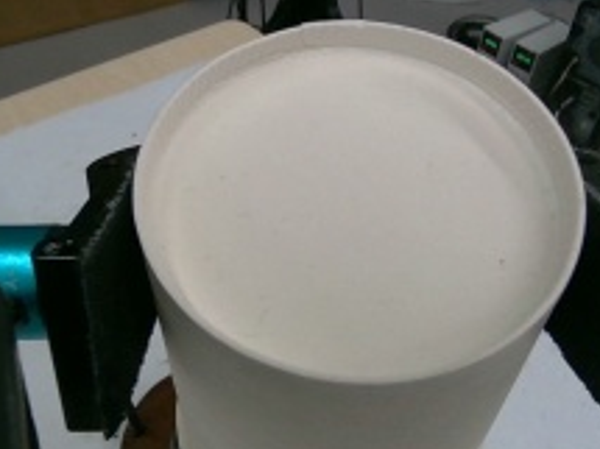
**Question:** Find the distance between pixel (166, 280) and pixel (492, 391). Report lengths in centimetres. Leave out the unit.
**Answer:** 4.6

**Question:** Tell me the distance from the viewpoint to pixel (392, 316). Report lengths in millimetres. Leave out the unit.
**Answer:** 76

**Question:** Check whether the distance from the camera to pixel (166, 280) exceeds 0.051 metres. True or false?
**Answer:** True

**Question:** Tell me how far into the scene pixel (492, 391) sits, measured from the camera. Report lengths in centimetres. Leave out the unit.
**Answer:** 8.1

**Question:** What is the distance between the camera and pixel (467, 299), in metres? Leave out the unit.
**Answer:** 0.077

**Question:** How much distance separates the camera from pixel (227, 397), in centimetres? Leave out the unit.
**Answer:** 8.1

